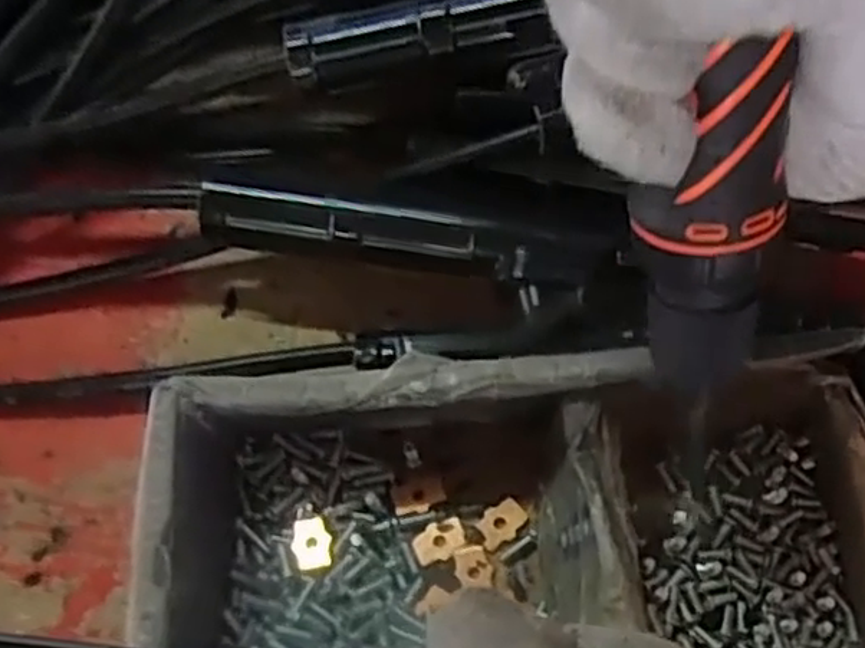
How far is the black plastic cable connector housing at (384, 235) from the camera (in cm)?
34.8
